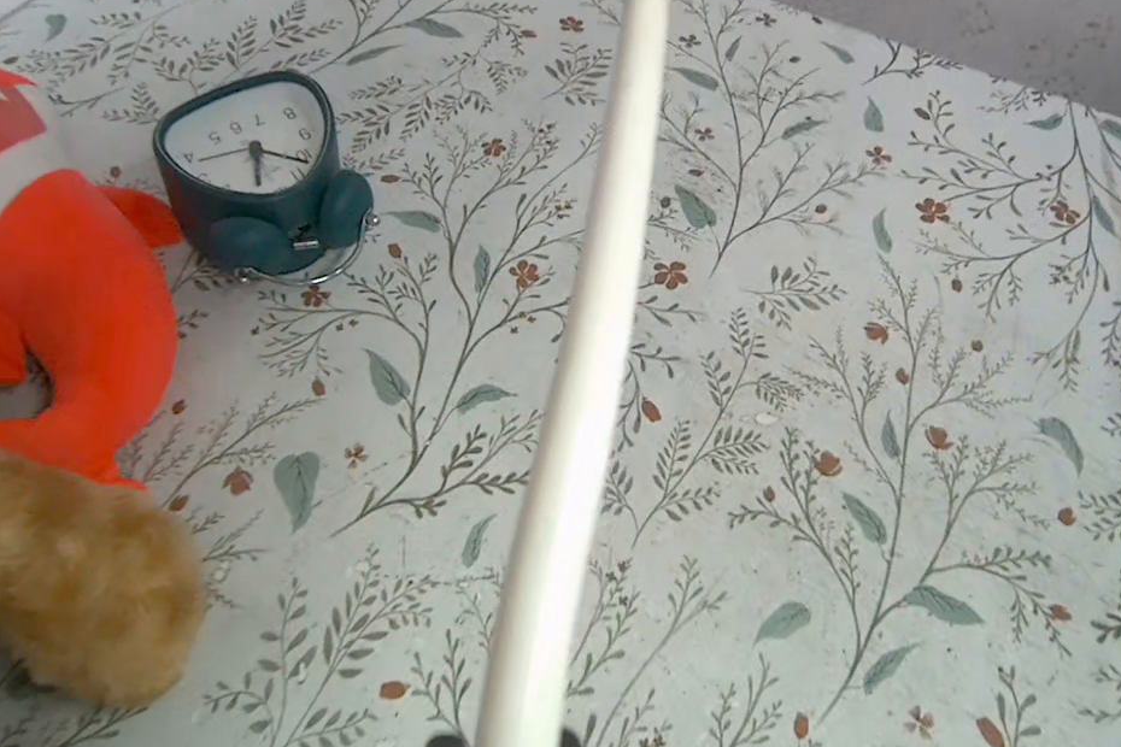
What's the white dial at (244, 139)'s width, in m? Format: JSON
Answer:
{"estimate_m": 0.069}
